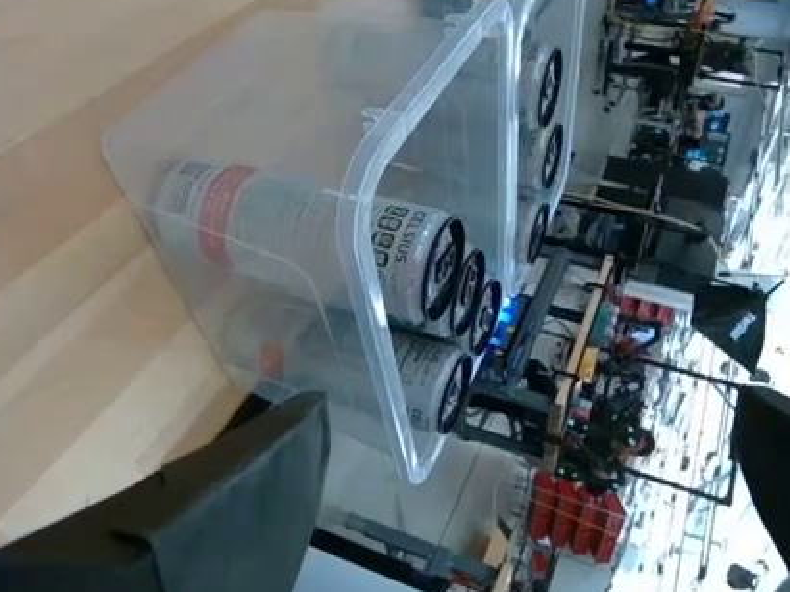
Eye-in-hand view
| L/R offset from the fingertips to the can at (x=543, y=56) | right: 1.6 inches |
| Image up/down needed from the gripper's centerline for the can at (x=543, y=56) | up |
| fingers to the can at (x=543, y=56) forward along the gripper's pointing direction | 13.2 inches |
